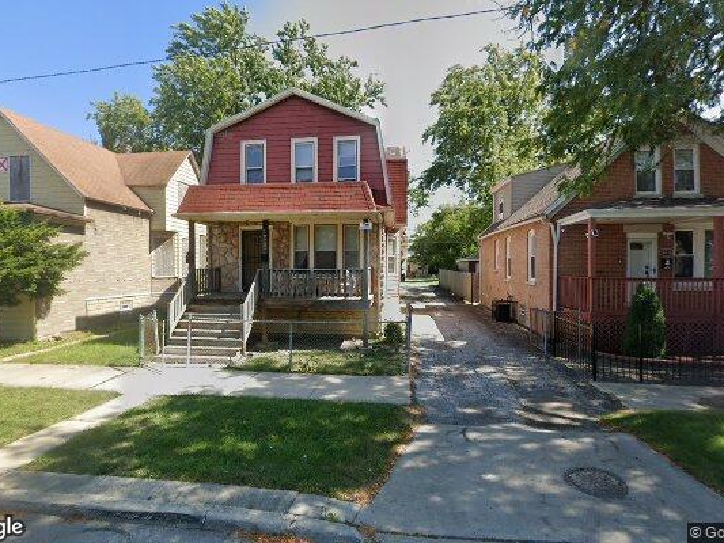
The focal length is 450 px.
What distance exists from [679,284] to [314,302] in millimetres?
9929

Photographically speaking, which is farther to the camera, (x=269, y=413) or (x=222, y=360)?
(x=222, y=360)

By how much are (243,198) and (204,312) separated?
11.3 ft

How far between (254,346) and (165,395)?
14.8 feet

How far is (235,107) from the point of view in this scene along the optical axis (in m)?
32.3

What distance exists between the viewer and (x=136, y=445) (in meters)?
5.79

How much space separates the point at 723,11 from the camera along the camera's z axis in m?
6.46

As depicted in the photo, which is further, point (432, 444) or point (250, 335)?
point (250, 335)

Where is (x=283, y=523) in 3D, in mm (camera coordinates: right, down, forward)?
(-727, 2314, 4127)

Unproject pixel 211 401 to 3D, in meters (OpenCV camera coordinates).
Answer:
(-2.62, 2.25, 7.76)

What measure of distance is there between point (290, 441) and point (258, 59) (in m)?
32.7

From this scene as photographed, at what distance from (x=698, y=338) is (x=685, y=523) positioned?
962 cm

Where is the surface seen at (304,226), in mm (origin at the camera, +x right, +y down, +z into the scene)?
(-1826, -1444, 14300)

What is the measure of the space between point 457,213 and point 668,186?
3280 centimetres

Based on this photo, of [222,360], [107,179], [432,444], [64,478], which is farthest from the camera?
[107,179]

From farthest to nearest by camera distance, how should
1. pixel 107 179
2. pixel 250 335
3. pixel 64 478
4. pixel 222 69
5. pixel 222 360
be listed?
1. pixel 222 69
2. pixel 107 179
3. pixel 250 335
4. pixel 222 360
5. pixel 64 478

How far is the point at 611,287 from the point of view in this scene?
1242cm

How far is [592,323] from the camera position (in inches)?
445

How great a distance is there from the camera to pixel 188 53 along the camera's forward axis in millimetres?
27402

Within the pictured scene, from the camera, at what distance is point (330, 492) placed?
4.65m

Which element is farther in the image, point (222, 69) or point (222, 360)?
point (222, 69)

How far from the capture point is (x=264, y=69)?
1283 inches

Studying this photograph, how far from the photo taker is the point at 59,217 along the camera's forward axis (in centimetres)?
1473
